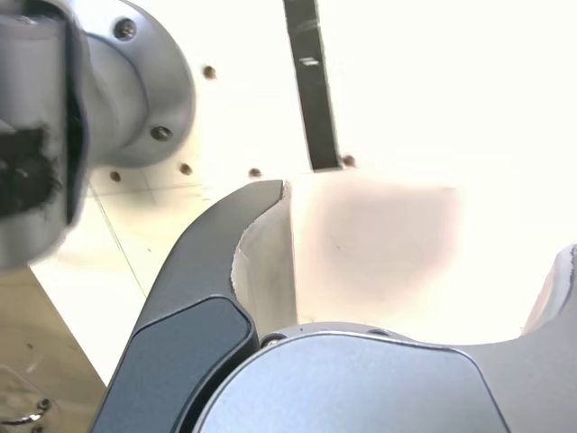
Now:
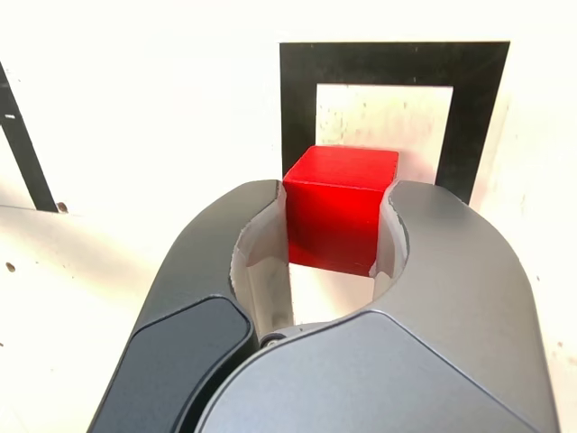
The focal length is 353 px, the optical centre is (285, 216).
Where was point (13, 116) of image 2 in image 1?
[315, 61]
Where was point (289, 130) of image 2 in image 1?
out of view
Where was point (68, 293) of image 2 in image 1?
[324, 266]
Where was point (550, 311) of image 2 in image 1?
out of view
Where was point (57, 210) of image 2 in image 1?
[340, 166]
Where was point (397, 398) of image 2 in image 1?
out of view
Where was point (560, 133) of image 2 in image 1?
out of view
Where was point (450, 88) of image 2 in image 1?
out of view
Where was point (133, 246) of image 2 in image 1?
[432, 188]
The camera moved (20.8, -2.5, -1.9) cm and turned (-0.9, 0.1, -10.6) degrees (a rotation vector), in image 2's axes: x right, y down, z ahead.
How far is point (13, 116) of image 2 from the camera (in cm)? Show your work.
In image 1: (315, 61)
Lens distortion: small
With the camera's turn undone = (315, 61) rotated by (0.9, -0.1, 10.6) degrees = (343, 63)
Parallax in x = 343 - 13 = 330 px
Pixels from centre = 343 - 285 = 58 px
Depth = (focal length * move right - pixels from centre * move ahead) / parallax = (353 * 20.8 - 58 * (-1.9)) / 330 = (7342.4 - (-110.2)) / 330 = 7452.6 / 330 = 22.6 cm
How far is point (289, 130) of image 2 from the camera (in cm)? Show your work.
In image 1: out of view, so can't triangulate
Estimated depth: about 18.4 cm
